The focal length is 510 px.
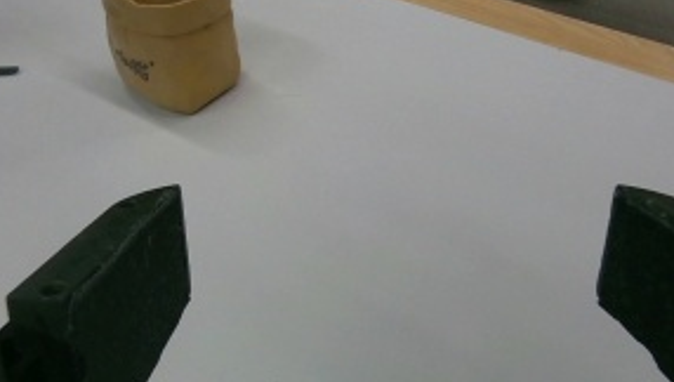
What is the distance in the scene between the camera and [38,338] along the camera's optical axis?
64 millimetres

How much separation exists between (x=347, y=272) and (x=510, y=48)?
0.242 meters

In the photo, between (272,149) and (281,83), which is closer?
(272,149)

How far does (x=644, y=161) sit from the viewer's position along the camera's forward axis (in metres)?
0.310

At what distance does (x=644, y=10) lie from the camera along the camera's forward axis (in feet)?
5.401

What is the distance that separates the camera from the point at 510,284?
0.250m

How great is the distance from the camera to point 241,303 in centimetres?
24.2

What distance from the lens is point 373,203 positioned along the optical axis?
0.284m

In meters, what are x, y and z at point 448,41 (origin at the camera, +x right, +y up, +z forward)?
(0.088, 0.118, 0.397)

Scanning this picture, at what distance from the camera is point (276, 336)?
0.231 meters

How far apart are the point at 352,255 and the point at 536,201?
111mm

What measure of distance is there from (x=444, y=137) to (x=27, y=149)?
25.5 cm

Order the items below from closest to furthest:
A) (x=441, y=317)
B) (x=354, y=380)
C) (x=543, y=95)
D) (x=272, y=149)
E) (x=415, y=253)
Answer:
(x=354, y=380) → (x=441, y=317) → (x=415, y=253) → (x=272, y=149) → (x=543, y=95)

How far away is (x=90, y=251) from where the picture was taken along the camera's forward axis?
0.073m

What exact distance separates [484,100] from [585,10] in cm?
156.9

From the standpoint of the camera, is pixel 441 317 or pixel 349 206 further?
pixel 349 206

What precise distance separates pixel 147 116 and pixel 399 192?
17.0cm

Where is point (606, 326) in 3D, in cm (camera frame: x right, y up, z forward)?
(12.5, -6.3, 23.5)

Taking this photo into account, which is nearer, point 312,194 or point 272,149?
point 312,194

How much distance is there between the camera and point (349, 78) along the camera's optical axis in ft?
1.188

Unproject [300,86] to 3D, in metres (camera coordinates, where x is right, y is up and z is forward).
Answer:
(-0.025, 0.073, 0.355)

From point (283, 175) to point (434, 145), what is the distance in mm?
95

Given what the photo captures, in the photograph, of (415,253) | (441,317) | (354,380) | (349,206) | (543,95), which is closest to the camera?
(354,380)
